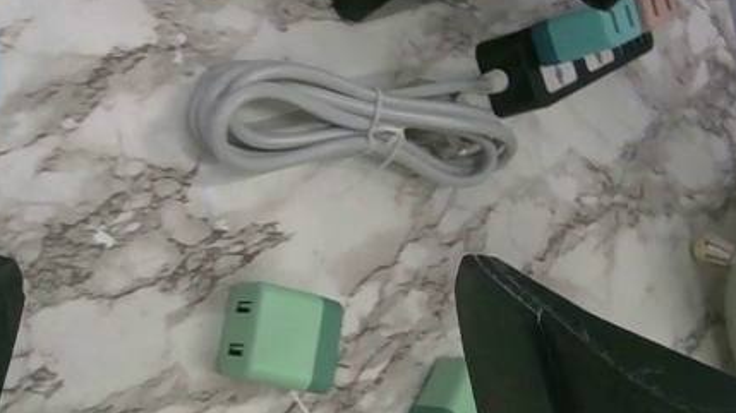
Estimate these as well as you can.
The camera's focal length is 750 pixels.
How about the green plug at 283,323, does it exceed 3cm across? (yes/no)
Yes.
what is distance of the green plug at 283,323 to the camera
31.1cm.
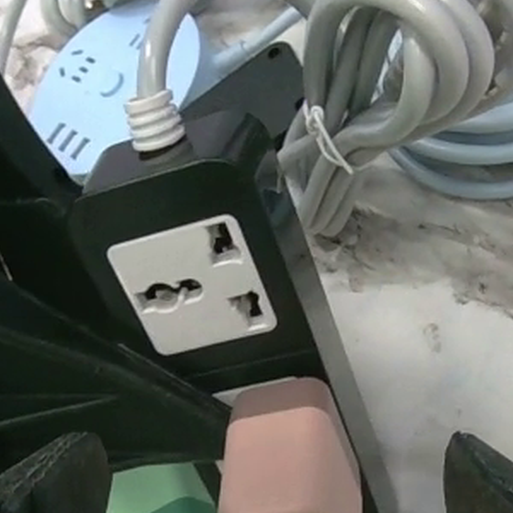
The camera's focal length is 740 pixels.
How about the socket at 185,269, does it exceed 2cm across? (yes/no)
Yes.
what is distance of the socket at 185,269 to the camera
17.9cm.
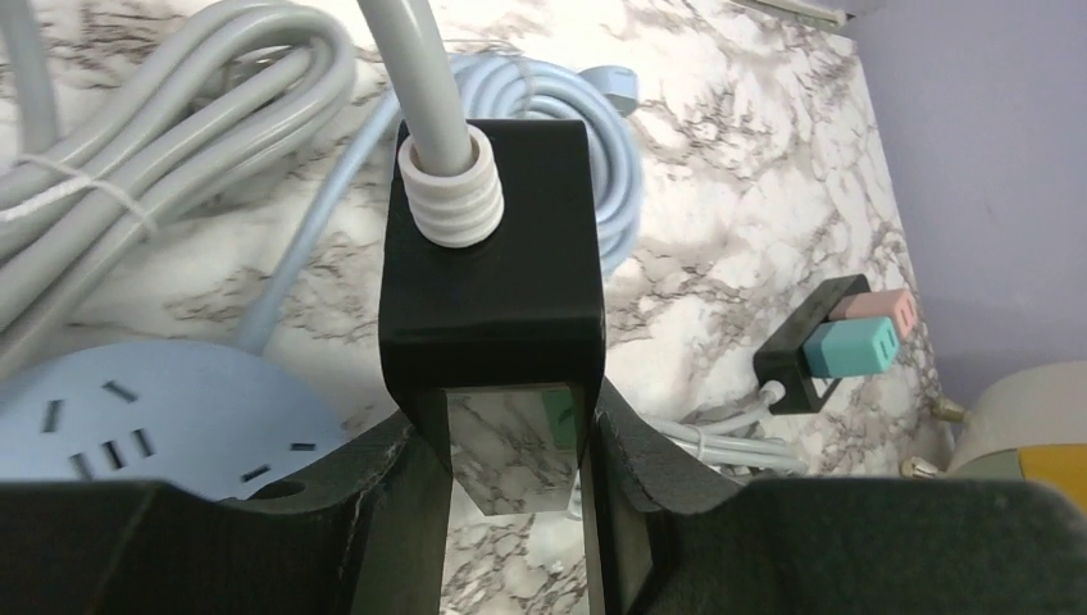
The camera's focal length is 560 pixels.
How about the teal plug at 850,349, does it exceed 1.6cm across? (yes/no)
Yes.
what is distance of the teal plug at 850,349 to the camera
34.7cm.
